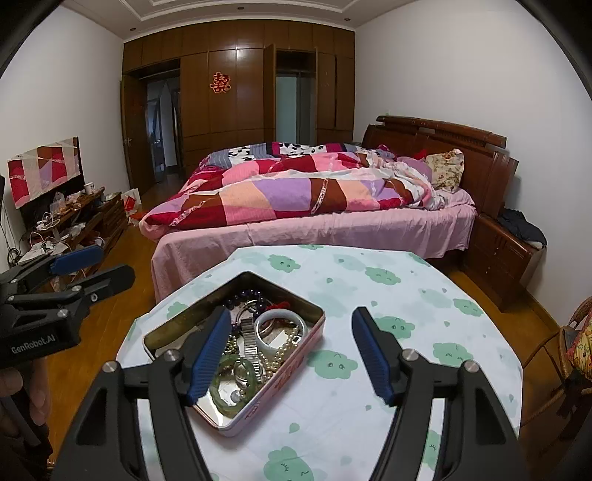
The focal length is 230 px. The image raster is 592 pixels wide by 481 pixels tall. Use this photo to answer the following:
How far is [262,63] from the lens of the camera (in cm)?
236.3

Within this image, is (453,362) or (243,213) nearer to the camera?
(453,362)

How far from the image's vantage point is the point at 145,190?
10.232ft

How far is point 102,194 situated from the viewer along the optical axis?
1.460m

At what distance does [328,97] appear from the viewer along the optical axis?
2.791 metres

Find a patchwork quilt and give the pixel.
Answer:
[296,192]

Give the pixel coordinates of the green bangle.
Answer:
(236, 385)

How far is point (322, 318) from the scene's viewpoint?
0.274 m

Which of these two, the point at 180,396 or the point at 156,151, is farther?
the point at 156,151

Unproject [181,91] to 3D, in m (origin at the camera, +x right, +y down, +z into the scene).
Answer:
(-1.484, -2.219, 2.276)

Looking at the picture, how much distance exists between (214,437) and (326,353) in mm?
178

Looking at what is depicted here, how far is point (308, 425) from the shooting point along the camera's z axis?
0.628 feet

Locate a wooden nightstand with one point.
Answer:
[507, 255]

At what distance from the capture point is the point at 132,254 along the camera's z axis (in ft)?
5.169

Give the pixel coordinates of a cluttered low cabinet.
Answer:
(74, 225)

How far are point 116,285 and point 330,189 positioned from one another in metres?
1.015

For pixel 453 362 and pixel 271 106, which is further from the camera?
pixel 271 106

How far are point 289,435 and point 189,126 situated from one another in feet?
11.209

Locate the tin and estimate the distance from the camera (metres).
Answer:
(296, 363), 0.246 metres

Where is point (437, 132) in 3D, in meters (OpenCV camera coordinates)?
(1.365, -1.105, 1.539)

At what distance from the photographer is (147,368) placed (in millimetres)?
65

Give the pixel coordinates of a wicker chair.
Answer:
(563, 353)

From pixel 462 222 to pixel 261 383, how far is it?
5.010 ft
